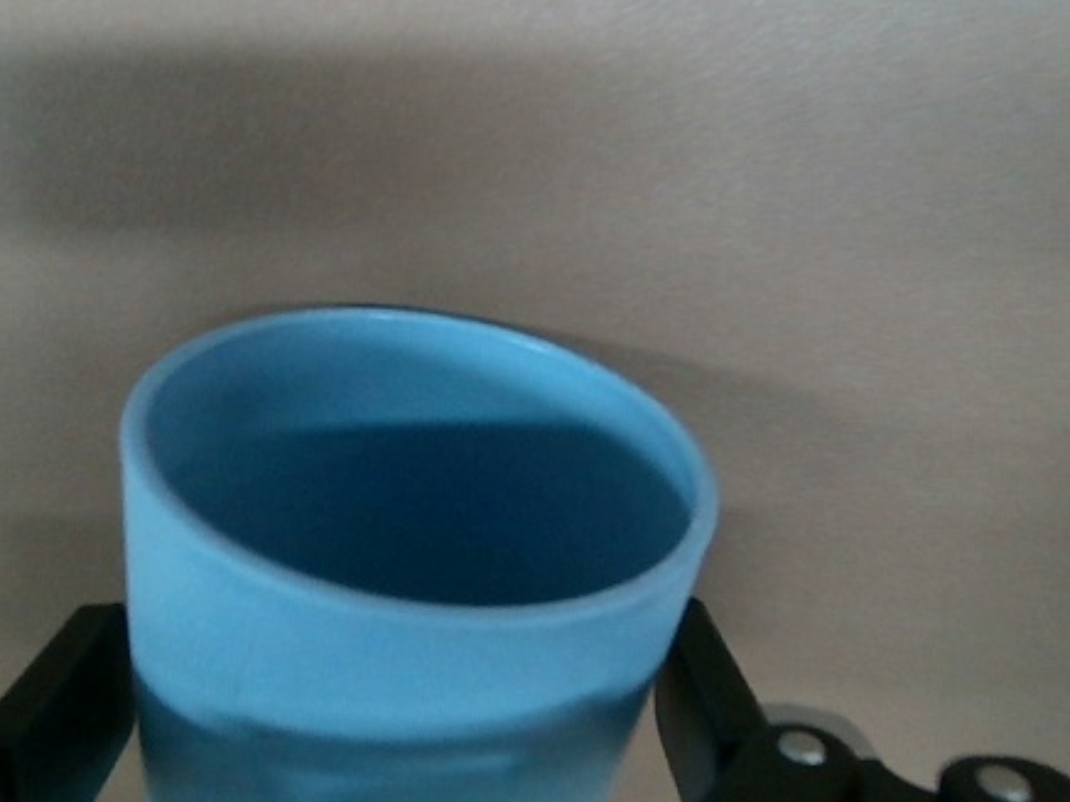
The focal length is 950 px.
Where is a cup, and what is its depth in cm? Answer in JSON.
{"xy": [415, 530], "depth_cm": 16.8}
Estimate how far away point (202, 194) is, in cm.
15.1
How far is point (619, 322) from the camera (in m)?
0.155
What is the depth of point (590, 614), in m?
0.108
